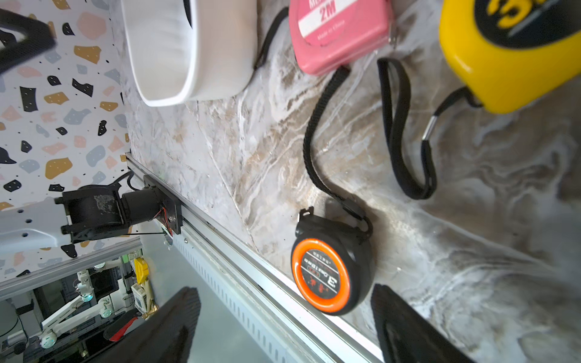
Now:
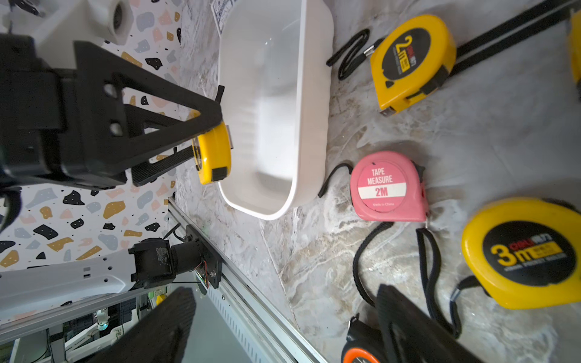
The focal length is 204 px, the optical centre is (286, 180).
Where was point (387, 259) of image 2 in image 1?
[344, 128]
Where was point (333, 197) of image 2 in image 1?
[277, 71]
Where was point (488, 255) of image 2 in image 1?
[483, 22]
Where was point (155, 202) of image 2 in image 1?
[110, 159]
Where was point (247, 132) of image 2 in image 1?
[175, 22]
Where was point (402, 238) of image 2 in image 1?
[361, 88]
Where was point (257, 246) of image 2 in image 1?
[209, 173]
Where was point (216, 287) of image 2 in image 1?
[178, 232]
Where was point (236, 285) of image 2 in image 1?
[197, 225]
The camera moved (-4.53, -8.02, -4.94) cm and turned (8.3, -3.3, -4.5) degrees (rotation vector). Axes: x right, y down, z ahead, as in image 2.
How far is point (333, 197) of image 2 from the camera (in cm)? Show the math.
Match in image 1: (277, 71)
Lens distortion: small, but non-square pixels can throw off triangulation
Estimated depth ~ 23.6 cm
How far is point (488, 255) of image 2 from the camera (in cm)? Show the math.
Match in image 1: (483, 22)
Lens distortion: small, but non-square pixels can throw off triangulation
Estimated depth ~ 12.6 cm
